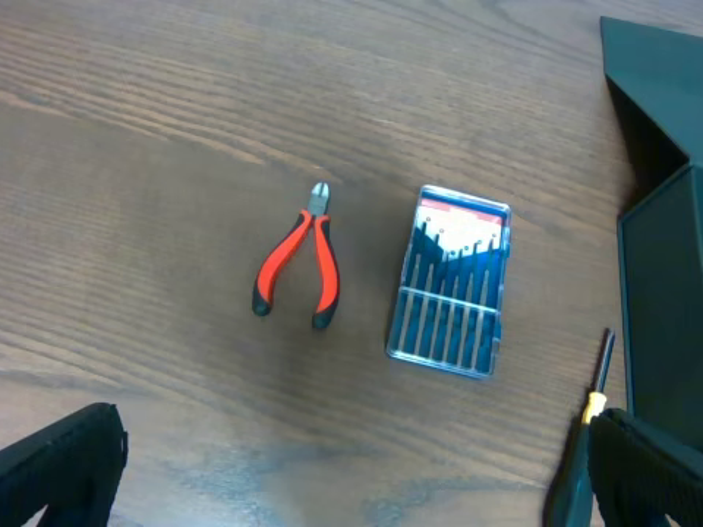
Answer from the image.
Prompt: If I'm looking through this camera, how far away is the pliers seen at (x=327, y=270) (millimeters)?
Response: 327 mm

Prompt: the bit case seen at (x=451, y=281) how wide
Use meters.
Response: 0.072 m

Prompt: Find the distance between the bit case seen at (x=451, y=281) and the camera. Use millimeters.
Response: 332 mm

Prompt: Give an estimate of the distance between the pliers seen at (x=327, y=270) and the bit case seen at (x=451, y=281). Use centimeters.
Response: 8.7 cm

